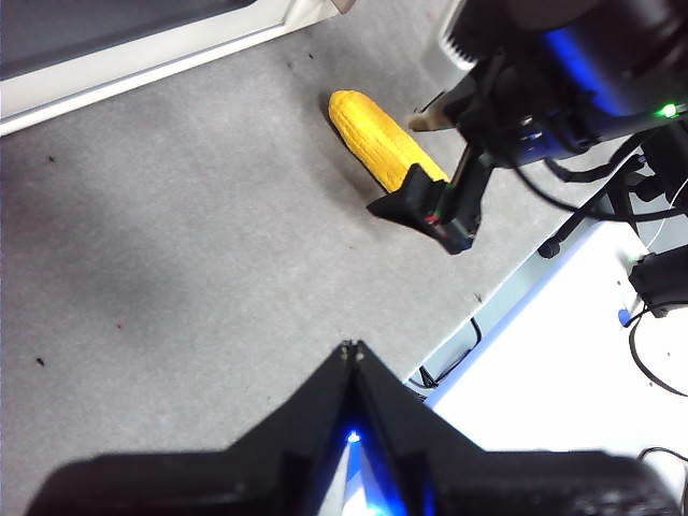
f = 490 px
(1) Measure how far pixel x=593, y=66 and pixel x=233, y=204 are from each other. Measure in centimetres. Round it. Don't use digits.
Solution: Twenty-three centimetres
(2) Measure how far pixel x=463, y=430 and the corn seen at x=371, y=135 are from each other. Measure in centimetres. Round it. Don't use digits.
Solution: Twenty-four centimetres
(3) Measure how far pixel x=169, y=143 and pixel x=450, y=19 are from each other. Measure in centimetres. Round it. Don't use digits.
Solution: Twenty centimetres
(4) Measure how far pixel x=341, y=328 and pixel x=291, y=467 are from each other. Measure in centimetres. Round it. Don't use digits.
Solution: Twenty-nine centimetres
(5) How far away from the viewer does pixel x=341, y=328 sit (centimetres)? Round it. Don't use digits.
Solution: Thirty-five centimetres
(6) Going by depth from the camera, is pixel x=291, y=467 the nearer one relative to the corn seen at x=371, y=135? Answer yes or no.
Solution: Yes
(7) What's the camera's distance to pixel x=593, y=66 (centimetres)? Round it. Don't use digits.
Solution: Twenty-one centimetres
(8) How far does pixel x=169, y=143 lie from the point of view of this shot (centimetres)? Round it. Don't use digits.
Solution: Thirty-three centimetres
